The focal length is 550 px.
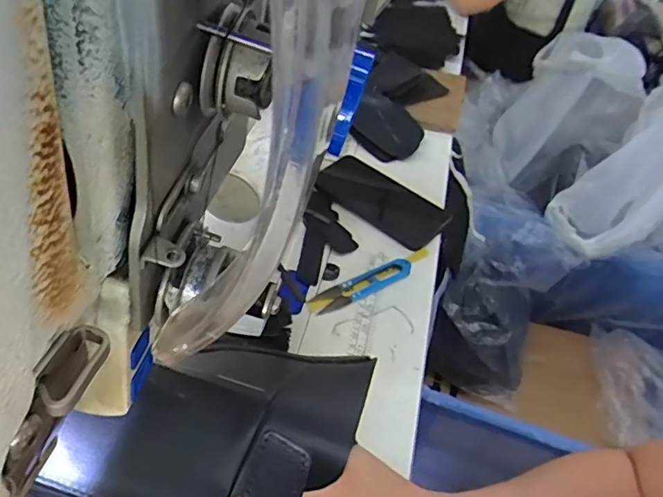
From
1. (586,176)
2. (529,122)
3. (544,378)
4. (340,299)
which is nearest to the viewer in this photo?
(340,299)

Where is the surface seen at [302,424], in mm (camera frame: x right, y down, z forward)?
(-15, 90, 280)

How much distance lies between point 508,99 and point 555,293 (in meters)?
0.416

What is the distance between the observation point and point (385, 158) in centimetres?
69.8

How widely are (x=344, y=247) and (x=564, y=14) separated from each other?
2.754 ft

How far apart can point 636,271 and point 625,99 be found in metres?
0.344

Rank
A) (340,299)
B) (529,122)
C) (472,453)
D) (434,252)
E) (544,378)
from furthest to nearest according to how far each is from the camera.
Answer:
(529,122)
(544,378)
(472,453)
(434,252)
(340,299)

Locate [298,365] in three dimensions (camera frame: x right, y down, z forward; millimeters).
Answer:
(-21, 75, 352)

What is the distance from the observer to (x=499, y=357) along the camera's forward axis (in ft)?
2.880

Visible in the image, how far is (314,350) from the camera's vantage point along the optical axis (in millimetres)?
499

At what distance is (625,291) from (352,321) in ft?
1.900

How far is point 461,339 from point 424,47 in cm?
47.1

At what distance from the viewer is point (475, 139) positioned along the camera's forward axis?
3.384ft

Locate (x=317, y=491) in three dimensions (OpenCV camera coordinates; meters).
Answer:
(-0.006, 0.107, 0.242)

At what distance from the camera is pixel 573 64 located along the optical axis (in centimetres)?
100.9

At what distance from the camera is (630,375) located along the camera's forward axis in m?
0.865

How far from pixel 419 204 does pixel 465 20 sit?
0.565 meters

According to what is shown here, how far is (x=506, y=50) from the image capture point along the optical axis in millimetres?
1167

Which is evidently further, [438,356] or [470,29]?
[470,29]

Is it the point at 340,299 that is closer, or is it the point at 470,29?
the point at 340,299

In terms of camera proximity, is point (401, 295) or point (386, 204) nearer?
point (401, 295)

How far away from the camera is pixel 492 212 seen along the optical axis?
874mm

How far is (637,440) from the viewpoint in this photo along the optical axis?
32.36 inches
